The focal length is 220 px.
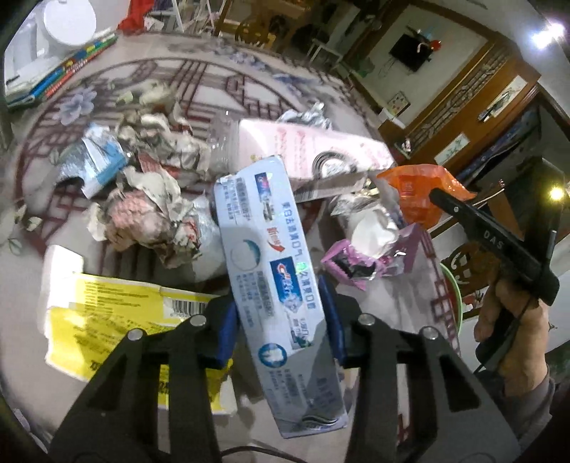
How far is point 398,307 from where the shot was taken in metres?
0.229

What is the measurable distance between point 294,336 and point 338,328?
0.076 ft

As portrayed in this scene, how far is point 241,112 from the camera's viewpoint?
28.1 centimetres

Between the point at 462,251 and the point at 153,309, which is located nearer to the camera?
the point at 153,309

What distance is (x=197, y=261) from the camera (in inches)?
6.29

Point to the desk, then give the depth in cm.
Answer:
(249,82), 34.4 cm

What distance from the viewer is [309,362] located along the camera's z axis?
85 millimetres

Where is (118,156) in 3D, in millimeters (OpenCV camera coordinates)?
(-133, -54, 134)

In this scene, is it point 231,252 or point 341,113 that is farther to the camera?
point 341,113

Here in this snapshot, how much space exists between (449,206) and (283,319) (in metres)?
0.197

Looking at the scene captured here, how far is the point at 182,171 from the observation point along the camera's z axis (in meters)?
0.161

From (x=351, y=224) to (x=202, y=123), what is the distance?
209 mm

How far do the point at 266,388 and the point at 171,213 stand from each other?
0.365 ft

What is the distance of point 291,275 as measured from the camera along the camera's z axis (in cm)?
9.5

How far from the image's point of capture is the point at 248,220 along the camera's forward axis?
103mm

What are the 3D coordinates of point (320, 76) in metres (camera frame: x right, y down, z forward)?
(0.112, -0.442, 0.548)

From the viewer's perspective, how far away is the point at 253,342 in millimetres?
91

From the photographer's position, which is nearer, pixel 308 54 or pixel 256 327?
pixel 256 327
